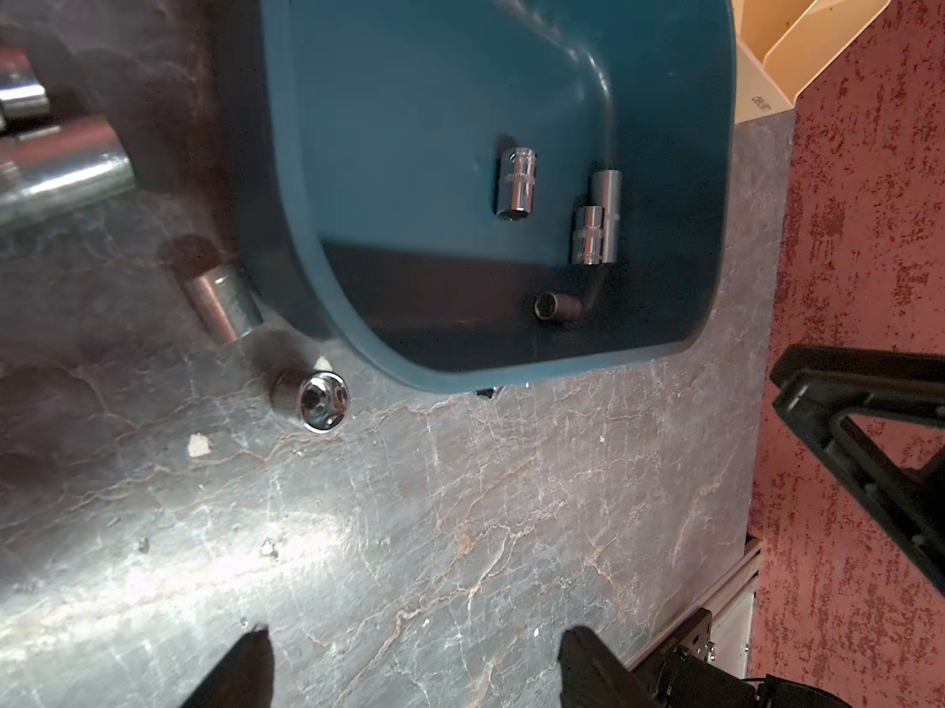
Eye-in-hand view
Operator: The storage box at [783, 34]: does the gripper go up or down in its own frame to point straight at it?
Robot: up
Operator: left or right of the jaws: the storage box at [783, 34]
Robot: right
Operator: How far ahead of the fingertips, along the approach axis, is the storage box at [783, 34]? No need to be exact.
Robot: 29 centimeters
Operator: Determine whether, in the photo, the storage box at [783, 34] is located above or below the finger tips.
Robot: above
